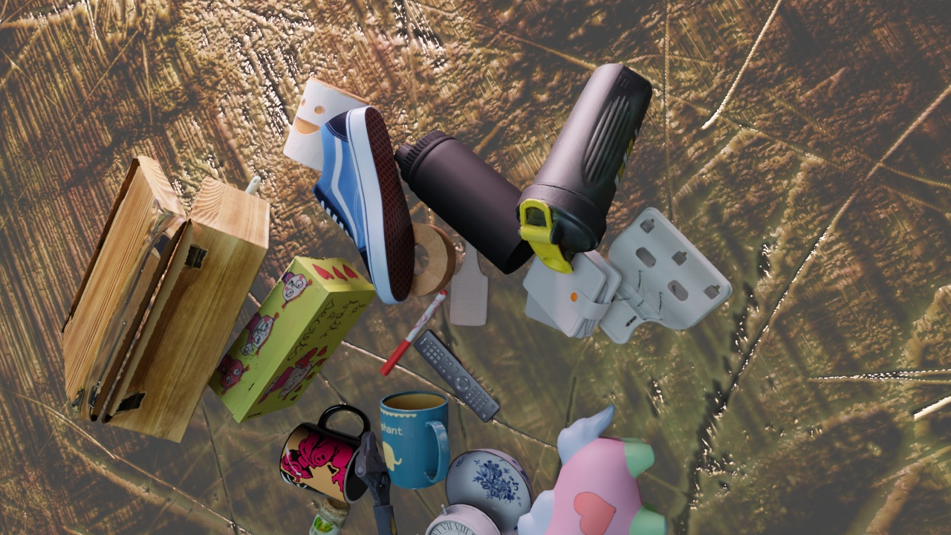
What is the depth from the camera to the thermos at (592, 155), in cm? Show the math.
Edge pixels: (644, 77), (538, 257)
Physical span across the view: about 22.2 cm
Span in pixels = sqrt((644 - 538)^2 + (257 - 77)^2) = 209 px
Focal length: about 680 px
Depth = focal length * physical span / span in pixels = 680 * 22.2 / 209 = 72.2 cm
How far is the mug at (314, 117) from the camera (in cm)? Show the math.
Edge pixels: (339, 88), (306, 166)
Physical span across the view: about 11.1 cm
Span in pixels = sqrt((339 - 306)^2 + (166 - 88)^2) = 85 px
Depth = focal length * physical span / span in pixels = 680 * 11.1 / 85 = 88.8 cm
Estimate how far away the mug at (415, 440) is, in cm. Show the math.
Edge pixels: (415, 391), (415, 489)
Physical span across the view: about 12.0 cm
Span in pixels = 489 - 391 = 98 px
Depth = focal length * physical span / span in pixels = 680 * 12.0 / 98 = 83.3 cm
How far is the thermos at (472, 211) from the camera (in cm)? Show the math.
Edge pixels: (403, 144), (532, 255)
Physical span across the view: about 20.3 cm
Span in pixels = sqrt((532 - 403)^2 + (255 - 144)^2) = 170 px
Depth = focal length * physical span / span in pixels = 680 * 20.3 / 170 = 81.2 cm
